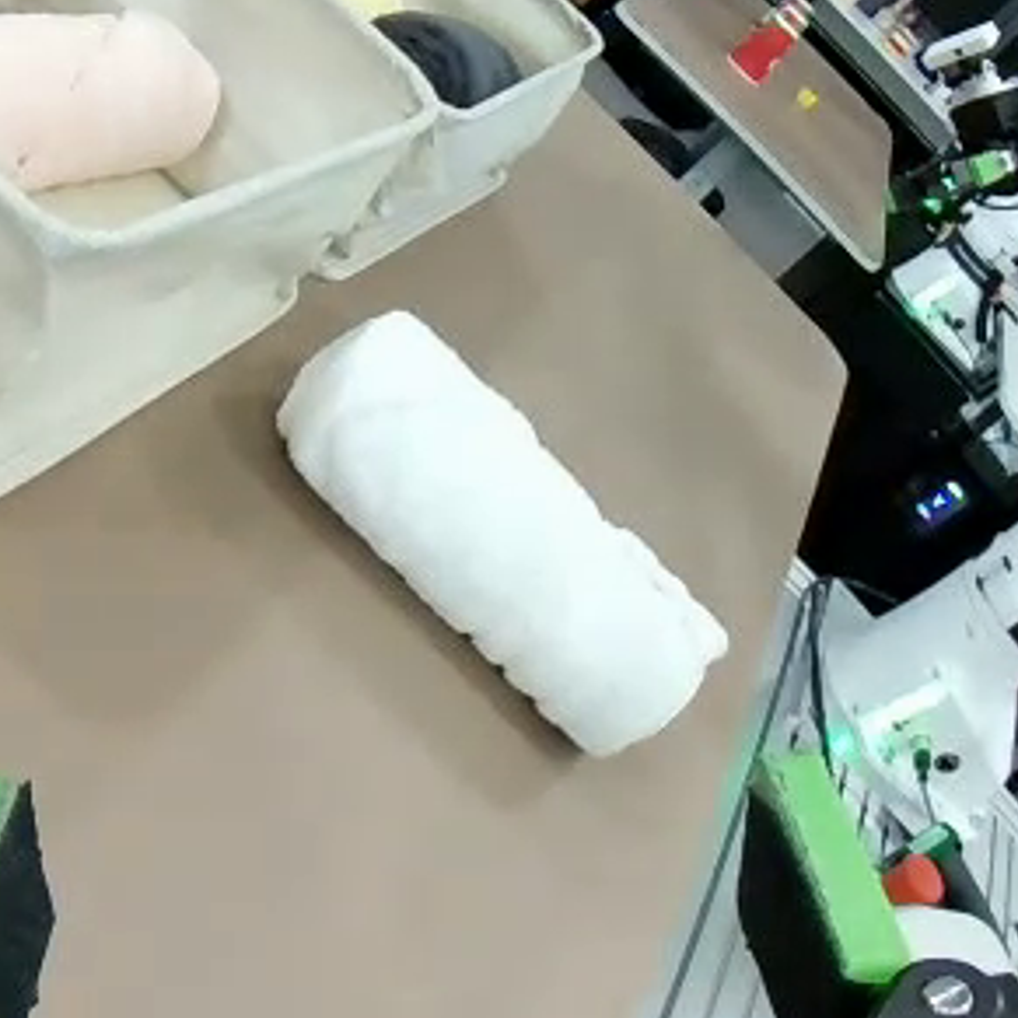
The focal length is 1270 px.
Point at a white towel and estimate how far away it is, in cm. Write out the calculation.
Location: (404, 442)
Edge pixels: (318, 353), (677, 712)
Apparent size = √((677 − 318)² + (712 − 353)²) = 508 px
Real size ≈ 20.8 cm
Distance from the camera = focal length × real size / apparent size = 1270 × 20.8 / 508 = 52.0 cm
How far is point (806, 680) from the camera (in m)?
1.002
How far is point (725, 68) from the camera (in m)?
2.035
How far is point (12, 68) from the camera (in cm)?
48.7
